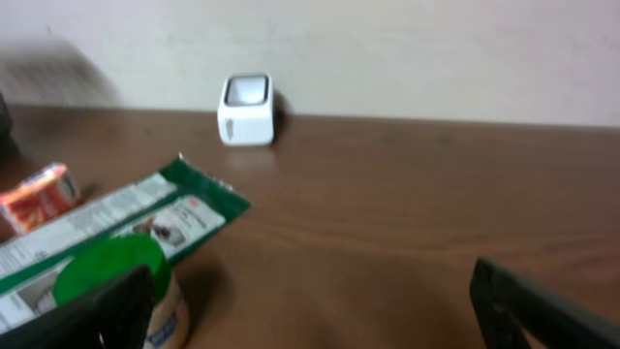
- how far is it pixel column 458, row 111 to pixel column 243, row 253
(in centimeters)
- 44.9 centimeters
- What's the range from the camera to pixel column 72, row 263? (in centimeters)
- 20.7 centimeters
- Which is nearest the camera out of pixel column 473, row 289 and pixel column 243, row 253?
- pixel column 473, row 289
- Checking: how far is pixel column 146, row 300 from pixel column 72, row 263? (in centimeters)
- 16.1 centimeters
- Pick the nearer of pixel column 146, row 300 and pixel column 458, row 111.
- pixel column 146, row 300
- What's the camera's distance to pixel column 468, row 41? (in centimeters)
- 49.2 centimeters
- Find the real distance, not the image one, between pixel column 525, row 15 and pixel column 468, row 41. (in centimeters)
- 7.9 centimeters
- distance from camera to pixel column 525, row 15? (in centimeters)
- 45.8 centimeters
